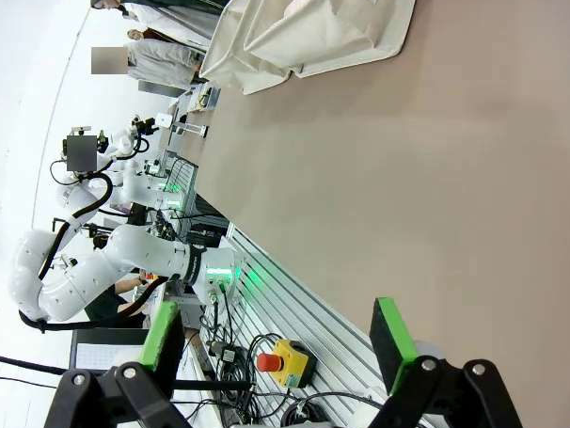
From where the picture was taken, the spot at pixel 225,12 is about 31.3 inches away.
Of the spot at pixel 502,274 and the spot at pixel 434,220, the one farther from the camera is the spot at pixel 434,220.
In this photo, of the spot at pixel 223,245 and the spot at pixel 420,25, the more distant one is the spot at pixel 223,245.
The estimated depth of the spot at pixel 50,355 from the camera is 126.2 inches.
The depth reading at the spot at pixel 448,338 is 10.1 inches.
